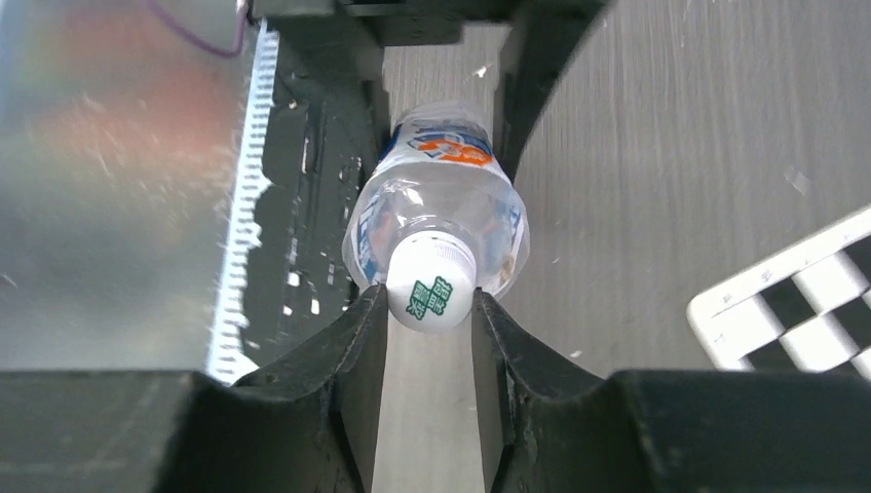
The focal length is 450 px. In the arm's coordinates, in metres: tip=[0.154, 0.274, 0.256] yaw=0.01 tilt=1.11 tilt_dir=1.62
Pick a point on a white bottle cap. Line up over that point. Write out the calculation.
White bottle cap: pixel (430, 269)
Going straight down, the gripper lands at: (428, 298)
Offset right in the picture ≈ 0.001 m
Offset up in the picture ≈ 0.009 m
Picture right, in the arm's axes = (cos(yaw), sin(yaw)) = (cos(0.01), sin(0.01)) = (1.000, 0.010)
Picture up, in the arm's axes = (-sin(yaw), cos(yaw)) = (-0.010, 1.000)
Move = offset right * picture right + offset up * picture up = 0.001 * (1.000, 0.010) + 0.009 * (-0.010, 1.000) = (0.001, 0.009) m
New position = tip + move = (0.154, 0.274) + (0.001, 0.009) = (0.155, 0.283) m
Distance to move = sqrt(0.001^2 + 0.009^2) = 0.009 m
Lined up before moving (within 0.02 m)? 0.009 < 0.02, so yes
